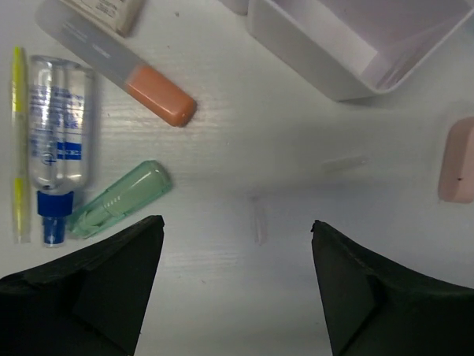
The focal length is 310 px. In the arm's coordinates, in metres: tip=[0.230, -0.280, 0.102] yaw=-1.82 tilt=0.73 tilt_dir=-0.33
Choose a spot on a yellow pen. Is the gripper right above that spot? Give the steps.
Yellow pen: at (21, 210)
Spot straight below the gripper: (232, 195)
Offset right in the picture: about -0.162 m
Offset up in the picture: about -0.012 m
Picture right, in the arm's axes = (cos(yaw), sin(yaw)) = (cos(-1.82), sin(-1.82)) = (-0.247, -0.969)
Picture up, in the arm's axes = (-sin(yaw), cos(yaw)) = (0.969, -0.247)
Move = offset right * picture right + offset up * picture up = -0.162 * (-0.247, -0.969) + (-0.012) * (0.969, -0.247) = (0.028, 0.160) m
New position = tip + move = (0.230, -0.280) + (0.028, 0.160) = (0.258, -0.120) m
Length of the move = sqrt(0.028^2 + 0.160^2) = 0.162 m
Lined up (within 0.02 m)? 0.162 >= 0.02, so no
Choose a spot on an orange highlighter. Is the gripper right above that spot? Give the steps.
Orange highlighter: at (107, 55)
Spot straight below the gripper: (232, 195)
Offset right in the picture: about -0.085 m
Offset up in the picture: about 0.097 m
Picture right, in the arm's axes = (cos(yaw), sin(yaw)) = (cos(-1.82), sin(-1.82)) = (-0.247, -0.969)
Picture up, in the arm's axes = (-sin(yaw), cos(yaw)) = (0.969, -0.247)
Move = offset right * picture right + offset up * picture up = -0.085 * (-0.247, -0.969) + 0.097 * (0.969, -0.247) = (0.115, 0.058) m
New position = tip + move = (0.230, -0.280) + (0.115, 0.058) = (0.345, -0.222) m
Length of the move = sqrt(0.115^2 + 0.058^2) = 0.129 m
Lined up (within 0.02 m)? 0.129 >= 0.02, so no
